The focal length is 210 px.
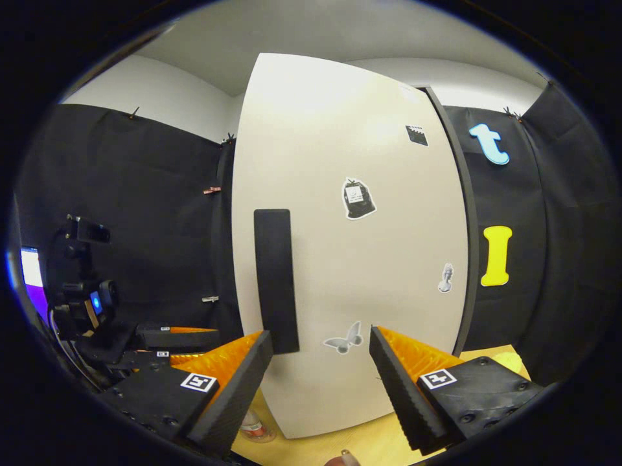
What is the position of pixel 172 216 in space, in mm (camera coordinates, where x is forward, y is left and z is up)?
(920, 728, 103)

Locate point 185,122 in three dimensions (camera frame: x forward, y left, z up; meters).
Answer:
(1.172, 0.965, 0.966)

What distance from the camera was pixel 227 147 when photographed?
1187mm

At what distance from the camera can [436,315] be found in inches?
9.65

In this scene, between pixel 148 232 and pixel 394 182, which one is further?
pixel 148 232

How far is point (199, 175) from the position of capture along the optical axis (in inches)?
42.22

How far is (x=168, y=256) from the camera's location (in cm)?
88.6

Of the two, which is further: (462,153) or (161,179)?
(161,179)

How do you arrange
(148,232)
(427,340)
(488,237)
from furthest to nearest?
(148,232), (488,237), (427,340)

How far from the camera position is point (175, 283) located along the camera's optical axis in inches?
35.72

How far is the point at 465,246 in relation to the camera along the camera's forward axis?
258mm

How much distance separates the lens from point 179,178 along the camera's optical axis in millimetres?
958

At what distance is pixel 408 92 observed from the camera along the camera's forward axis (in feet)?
0.902

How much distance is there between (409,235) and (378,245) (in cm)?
4.8

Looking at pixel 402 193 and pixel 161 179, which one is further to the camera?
pixel 161 179

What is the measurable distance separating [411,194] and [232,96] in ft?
6.969

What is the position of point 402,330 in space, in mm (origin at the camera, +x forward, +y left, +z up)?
(235, -125, -150)

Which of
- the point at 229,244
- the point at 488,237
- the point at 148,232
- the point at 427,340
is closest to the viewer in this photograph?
the point at 427,340

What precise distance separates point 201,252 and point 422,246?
3.627 ft

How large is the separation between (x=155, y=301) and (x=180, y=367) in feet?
3.565

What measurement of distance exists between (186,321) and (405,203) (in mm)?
1228

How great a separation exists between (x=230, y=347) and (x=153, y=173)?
1.132m

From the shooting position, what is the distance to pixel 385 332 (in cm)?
12.8
